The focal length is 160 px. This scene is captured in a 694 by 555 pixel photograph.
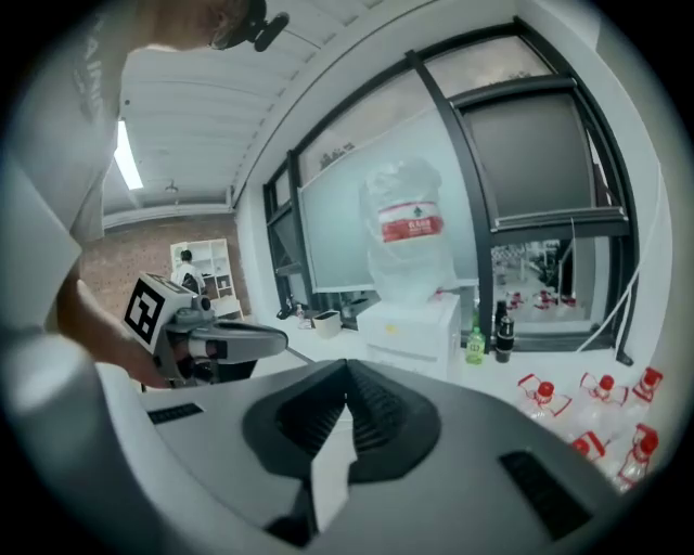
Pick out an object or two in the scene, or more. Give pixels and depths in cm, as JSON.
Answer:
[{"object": "green bottle", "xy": [475, 345], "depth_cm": 69.9}, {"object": "dispenser", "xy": [418, 322], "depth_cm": 40.2}]

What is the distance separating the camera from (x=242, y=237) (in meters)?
2.60

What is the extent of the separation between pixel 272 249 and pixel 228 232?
1.31m

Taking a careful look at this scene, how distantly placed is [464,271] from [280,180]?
8.478 ft

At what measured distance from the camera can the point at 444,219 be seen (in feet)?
2.91

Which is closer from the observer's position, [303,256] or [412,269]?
[412,269]

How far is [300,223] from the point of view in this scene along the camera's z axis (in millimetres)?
1799

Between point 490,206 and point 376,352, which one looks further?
point 490,206

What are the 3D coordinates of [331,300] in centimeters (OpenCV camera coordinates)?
(-23.7, 26.9, 187.2)

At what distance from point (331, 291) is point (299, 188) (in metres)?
1.28

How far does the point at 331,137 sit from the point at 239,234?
8.133 feet

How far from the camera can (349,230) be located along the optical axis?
1397mm

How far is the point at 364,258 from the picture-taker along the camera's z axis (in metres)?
1.35

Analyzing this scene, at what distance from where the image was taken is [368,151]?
1116 millimetres

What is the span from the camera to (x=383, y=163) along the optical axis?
1.06 metres

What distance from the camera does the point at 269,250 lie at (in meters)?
2.38

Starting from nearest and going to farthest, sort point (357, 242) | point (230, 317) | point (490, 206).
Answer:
1. point (490, 206)
2. point (357, 242)
3. point (230, 317)

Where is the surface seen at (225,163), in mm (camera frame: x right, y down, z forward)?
(-1884, -1706, 1761)
